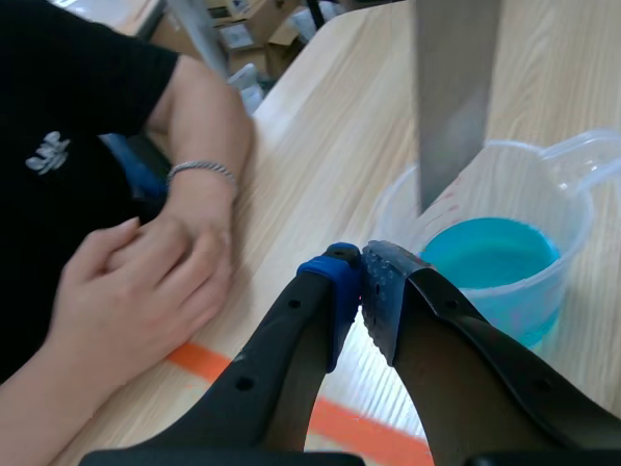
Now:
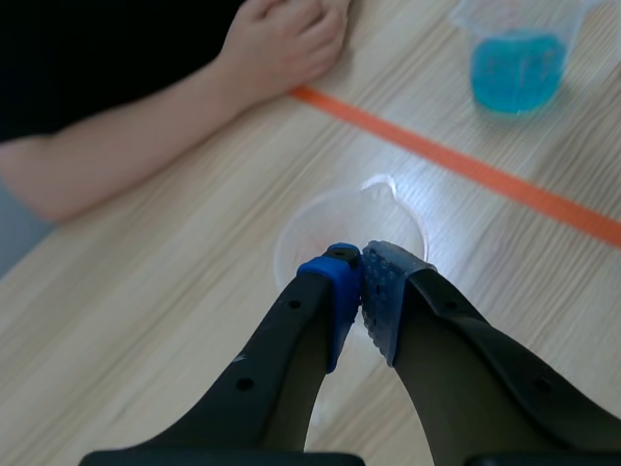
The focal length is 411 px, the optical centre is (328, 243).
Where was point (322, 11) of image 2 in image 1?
[190, 242]
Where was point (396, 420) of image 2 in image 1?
out of view
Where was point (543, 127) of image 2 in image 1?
[567, 372]
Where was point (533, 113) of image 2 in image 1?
[538, 346]
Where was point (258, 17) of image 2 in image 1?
[93, 274]
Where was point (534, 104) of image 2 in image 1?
[538, 338]
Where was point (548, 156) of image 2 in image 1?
hidden
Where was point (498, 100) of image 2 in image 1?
hidden
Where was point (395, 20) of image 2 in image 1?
[296, 215]
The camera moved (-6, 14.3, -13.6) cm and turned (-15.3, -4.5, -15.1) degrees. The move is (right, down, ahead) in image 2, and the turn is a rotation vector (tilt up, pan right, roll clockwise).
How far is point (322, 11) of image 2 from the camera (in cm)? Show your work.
Match in image 1: (190, 242)
Lens distortion: small
Corrected for the turn = (190, 242) rotated by (15.3, 4.5, 15.1) degrees = (239, 99)
Disparity in y = 99 - 11 = 88 px
Pixels from centre = 99 - 243 = -144 px
Depth = (focal length × move down - pixels from centre × move ahead) / disparity = (411 × 14.3 - (-144) × (-13.6)) / 88 = (5877.3 - 1958.4) / 88 = 3918.9 / 88 = 44.5 cm
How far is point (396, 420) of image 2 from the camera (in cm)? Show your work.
Match in image 1: out of view, so can't triangulate
Depth ≈ 27.2 cm
